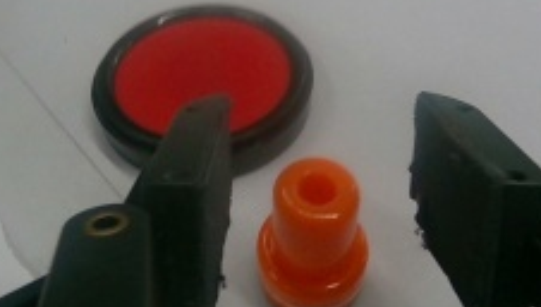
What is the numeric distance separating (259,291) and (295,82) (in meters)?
0.063

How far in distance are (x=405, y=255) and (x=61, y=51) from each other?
140 millimetres

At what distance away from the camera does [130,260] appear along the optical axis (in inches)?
2.45

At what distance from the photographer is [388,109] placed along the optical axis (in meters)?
0.169

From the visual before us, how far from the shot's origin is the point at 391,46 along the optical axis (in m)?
0.188

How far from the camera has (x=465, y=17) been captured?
19.7 centimetres

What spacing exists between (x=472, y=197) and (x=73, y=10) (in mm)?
181

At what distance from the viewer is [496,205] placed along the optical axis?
7.1cm

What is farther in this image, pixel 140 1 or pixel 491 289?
pixel 140 1

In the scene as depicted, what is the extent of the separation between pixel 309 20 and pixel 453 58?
0.056 m

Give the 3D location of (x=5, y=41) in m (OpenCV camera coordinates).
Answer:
(-0.100, -0.042, 0.195)

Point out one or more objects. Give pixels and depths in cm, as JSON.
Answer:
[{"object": "small orange stamp", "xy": [314, 238], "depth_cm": 10.6}]

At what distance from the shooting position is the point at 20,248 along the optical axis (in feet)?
0.465

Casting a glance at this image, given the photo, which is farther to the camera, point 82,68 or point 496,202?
point 82,68

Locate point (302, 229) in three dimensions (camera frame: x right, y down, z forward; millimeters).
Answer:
(7, 15, 105)

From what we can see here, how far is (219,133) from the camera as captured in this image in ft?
0.295

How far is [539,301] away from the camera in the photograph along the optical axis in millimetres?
72

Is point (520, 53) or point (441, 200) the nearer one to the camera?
point (441, 200)
